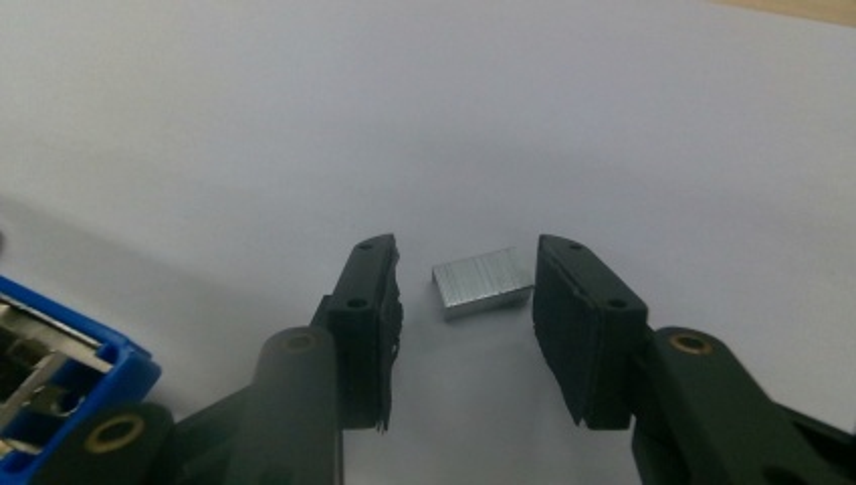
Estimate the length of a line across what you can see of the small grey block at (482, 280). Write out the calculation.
Physical size ≈ 1.4 cm
Edges: (477, 257), (490, 308)
Size in pixels = √((490 − 477)² + (308 − 257)²) = 53 px
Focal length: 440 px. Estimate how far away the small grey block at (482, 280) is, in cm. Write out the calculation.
Distance from the camera = focal length × physical size ÷ size in pixels = 440 × 1.4 ÷ 53 = 11.6 cm
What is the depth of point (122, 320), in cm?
11.4
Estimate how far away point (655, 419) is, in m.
0.061
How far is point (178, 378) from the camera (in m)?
0.106
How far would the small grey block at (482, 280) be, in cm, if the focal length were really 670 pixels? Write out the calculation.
Distance from the camera = focal length × physical size ÷ size in pixels = 670 × 1.4 ÷ 53 = 17.7 cm
